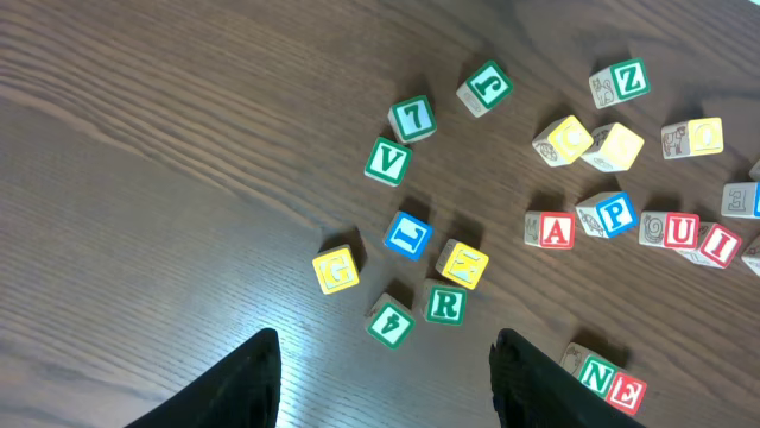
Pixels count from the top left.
**Question:** Is a rightward sweep from the image centre the one that risks meeting the yellow cube near (x=610, y=155)?
**Answer:** Yes

**Question:** If the green-framed cube near (x=410, y=114) and the yellow cube near (x=610, y=155) swapped places, which way would the green-framed cube near (x=410, y=114) have to move across the image, right or left?
**Answer:** Right

